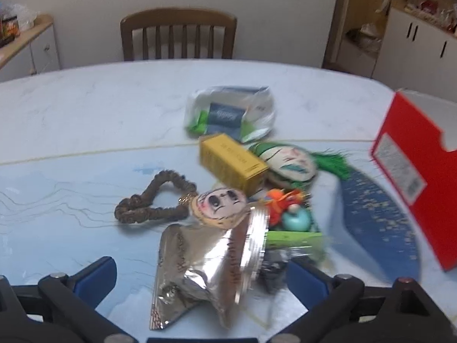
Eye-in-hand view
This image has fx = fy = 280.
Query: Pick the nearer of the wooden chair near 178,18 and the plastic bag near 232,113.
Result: The plastic bag.
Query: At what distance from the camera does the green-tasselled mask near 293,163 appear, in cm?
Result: 26.9 cm.
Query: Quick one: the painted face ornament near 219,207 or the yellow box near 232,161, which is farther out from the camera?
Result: The yellow box.
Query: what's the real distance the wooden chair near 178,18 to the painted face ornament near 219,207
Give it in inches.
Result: 38.7 in.
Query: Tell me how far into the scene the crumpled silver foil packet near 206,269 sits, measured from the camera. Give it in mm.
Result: 131 mm.
